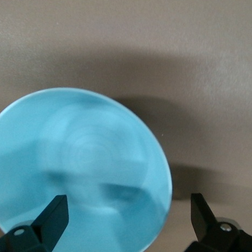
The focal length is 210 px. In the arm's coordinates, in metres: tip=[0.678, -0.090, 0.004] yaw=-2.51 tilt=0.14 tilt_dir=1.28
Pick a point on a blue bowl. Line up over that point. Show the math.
Blue bowl: at (75, 165)
Where the gripper would land: (131, 195)
Error right in the picture ≈ -0.046 m
Error up in the picture ≈ 0.023 m
Picture right, in the arm's axes = (cos(yaw), sin(yaw)) = (cos(-2.51), sin(-2.51)) = (-0.807, -0.590)
Picture up, in the arm's axes = (-sin(yaw), cos(yaw)) = (0.590, -0.807)
Move = error right · picture right + error up · picture up = -0.046 · (-0.807, -0.590) + 0.023 · (0.590, -0.807) = (0.051, 0.009) m
New position = tip + move = (0.678, -0.090) + (0.051, 0.009) = (0.729, -0.081) m
Length of the move = √(0.051² + 0.009²) = 0.052 m
Lined up before the move (within 0.02 m)? 0.052 ≥ 0.02, so no
